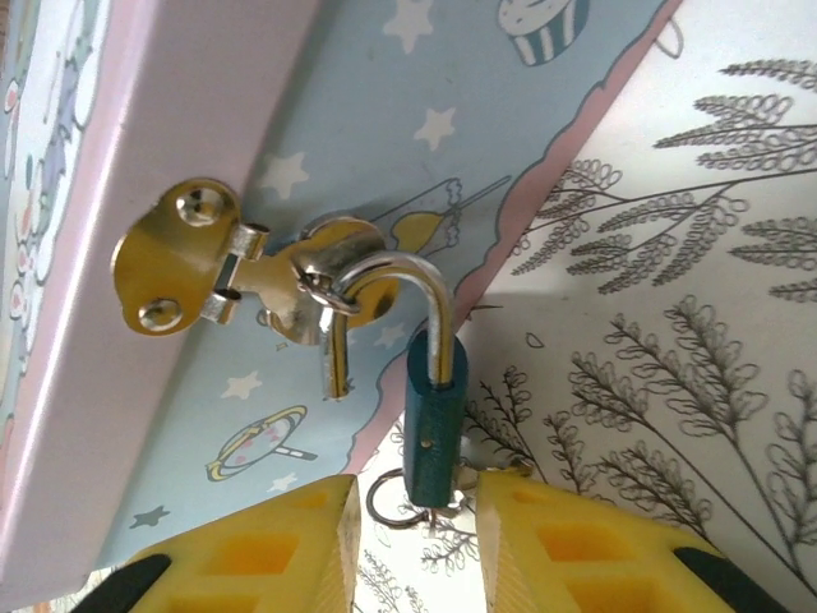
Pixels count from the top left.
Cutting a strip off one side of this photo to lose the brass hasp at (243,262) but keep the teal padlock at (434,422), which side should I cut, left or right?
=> left
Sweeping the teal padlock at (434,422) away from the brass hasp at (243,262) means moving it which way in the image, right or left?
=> right
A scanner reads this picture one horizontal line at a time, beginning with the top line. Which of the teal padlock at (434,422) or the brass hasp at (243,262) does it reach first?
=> the brass hasp
